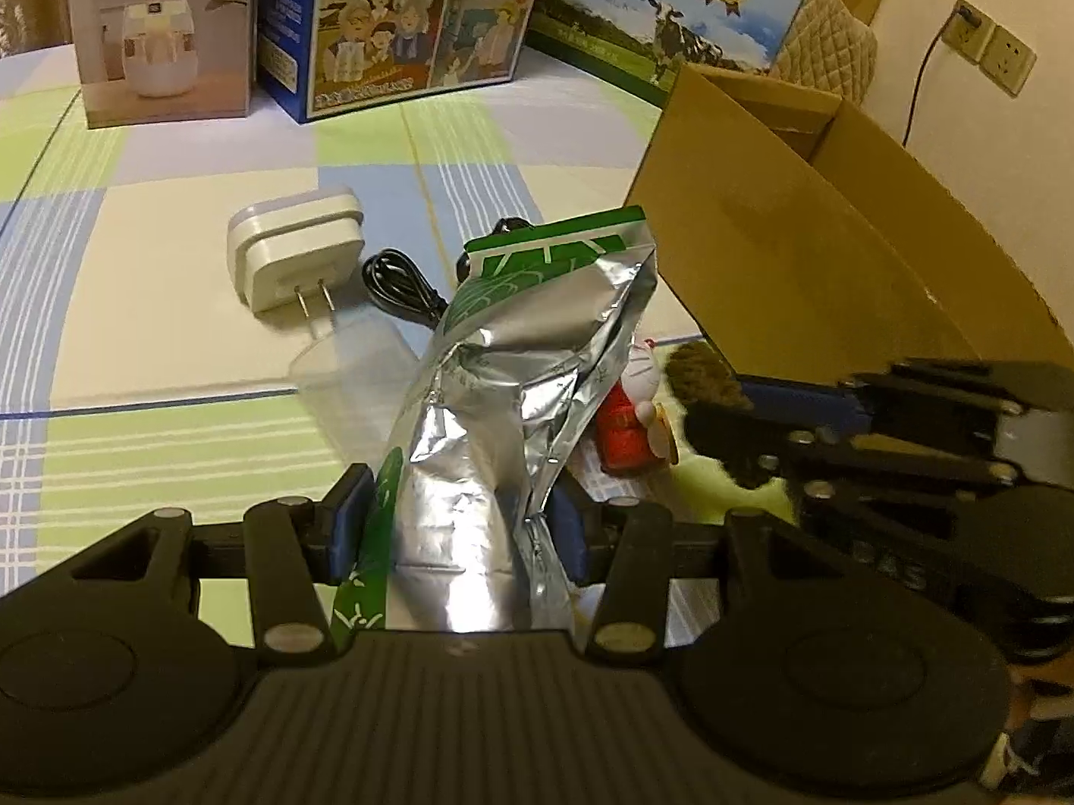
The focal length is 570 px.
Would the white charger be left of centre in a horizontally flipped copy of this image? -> no
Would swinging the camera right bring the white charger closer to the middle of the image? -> no
